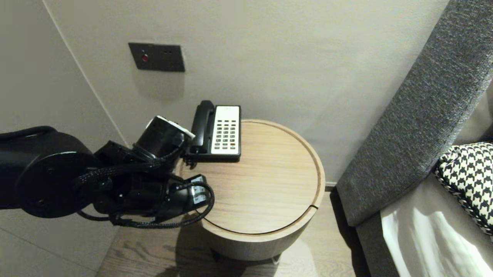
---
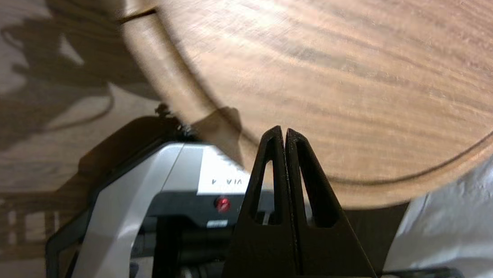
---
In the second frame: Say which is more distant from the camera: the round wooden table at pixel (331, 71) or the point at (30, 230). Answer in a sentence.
Of the pair the round wooden table at pixel (331, 71) and the point at (30, 230), the one farther out is the point at (30, 230).
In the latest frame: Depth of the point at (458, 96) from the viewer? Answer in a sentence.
From where the picture was taken, the point at (458, 96) is about 22.1 cm away.
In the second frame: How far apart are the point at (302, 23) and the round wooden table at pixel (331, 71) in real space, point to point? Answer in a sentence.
The point at (302, 23) and the round wooden table at pixel (331, 71) sit about 3.6 cm from each other.
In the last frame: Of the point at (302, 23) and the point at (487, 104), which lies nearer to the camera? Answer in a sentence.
Between the point at (302, 23) and the point at (487, 104), the one more in the foreground is the point at (302, 23).
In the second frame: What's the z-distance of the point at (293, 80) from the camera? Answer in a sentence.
Looking through the camera, the point at (293, 80) is about 17.5 cm away.
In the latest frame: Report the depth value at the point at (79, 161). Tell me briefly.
The depth of the point at (79, 161) is 76.1 cm.
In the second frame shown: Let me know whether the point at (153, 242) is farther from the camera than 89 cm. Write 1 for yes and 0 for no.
0
